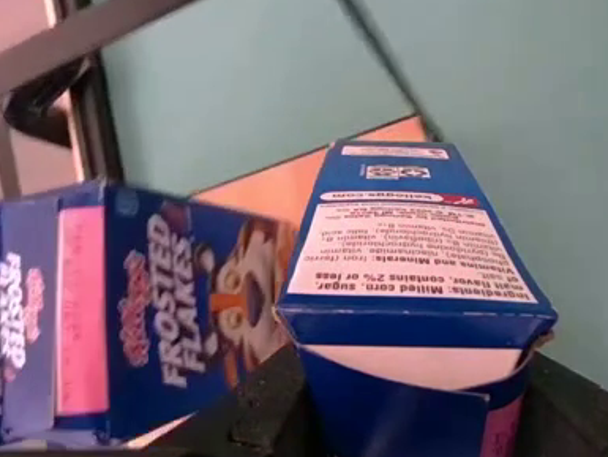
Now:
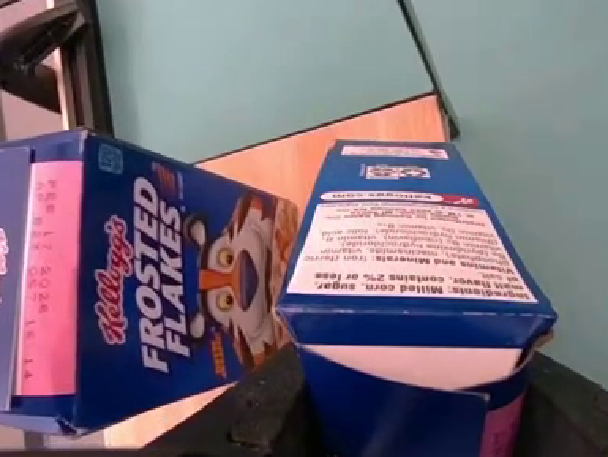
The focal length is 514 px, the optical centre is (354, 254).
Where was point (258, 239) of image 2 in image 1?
[262, 261]
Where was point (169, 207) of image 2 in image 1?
[180, 239]
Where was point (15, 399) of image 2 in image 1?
[57, 418]
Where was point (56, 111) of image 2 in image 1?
[67, 147]
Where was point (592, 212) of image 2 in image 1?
[574, 215]
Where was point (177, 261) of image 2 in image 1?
[190, 287]
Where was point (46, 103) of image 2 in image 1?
[58, 140]
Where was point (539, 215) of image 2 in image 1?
[525, 221]
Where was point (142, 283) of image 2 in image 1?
[160, 309]
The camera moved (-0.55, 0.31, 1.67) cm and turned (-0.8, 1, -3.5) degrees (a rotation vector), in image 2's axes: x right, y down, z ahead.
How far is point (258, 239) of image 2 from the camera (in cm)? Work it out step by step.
In image 1: (262, 261)
Lens distortion: small
With the camera's turn undone = (262, 261) rotated by (0.8, -1, 3.5) degrees = (253, 248)
Parallax in y = 248 - 239 = 9 px, too small to triangulate
Depth ~ 19.6 cm
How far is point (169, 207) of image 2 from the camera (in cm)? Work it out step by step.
In image 1: (180, 239)
Lens distortion: small
With the camera's turn undone = (180, 239) rotated by (0.8, -1, 3.5) degrees = (171, 221)
Parallax in y = 221 - 207 = 14 px
Pixels from centre = 221 - 254 = -33 px
Depth = (focal length * move down - pixels from centre * move ahead) / parallax = (514 * 0.31 - (-33) * 1.67) / 14 = (159.34 - (-55.11)) / 14 = 214.45 / 14 = 15.3 cm
